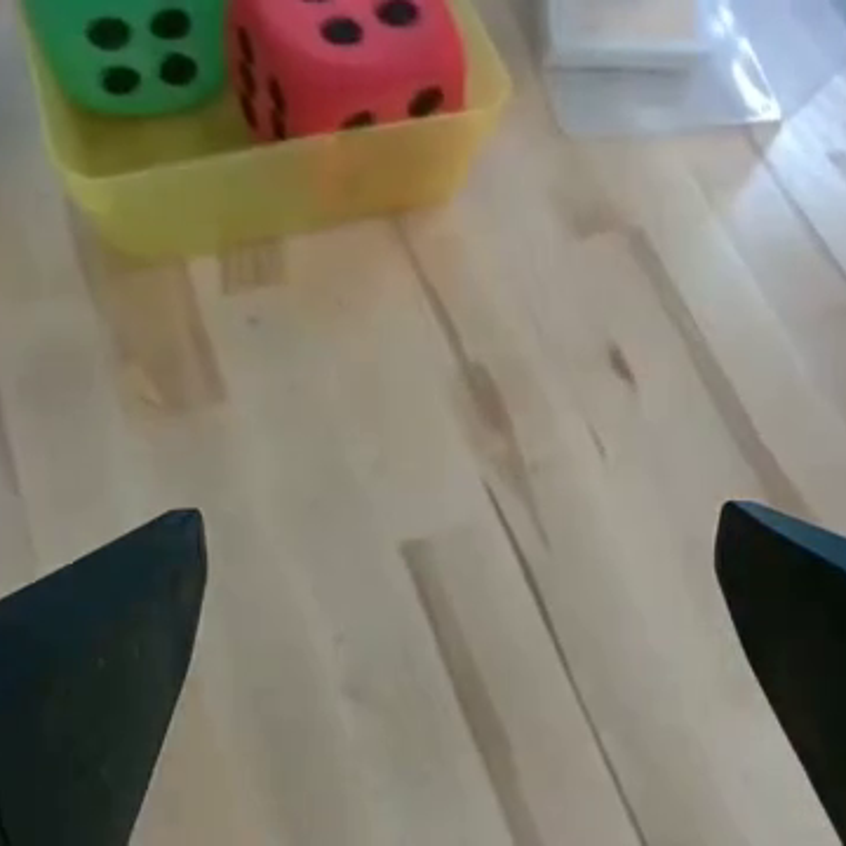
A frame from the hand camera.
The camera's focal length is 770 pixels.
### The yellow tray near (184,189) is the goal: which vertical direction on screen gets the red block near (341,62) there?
down

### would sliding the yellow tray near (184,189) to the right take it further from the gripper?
No.

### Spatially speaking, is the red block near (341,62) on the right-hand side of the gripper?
No.

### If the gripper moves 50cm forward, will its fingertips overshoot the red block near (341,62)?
Yes.

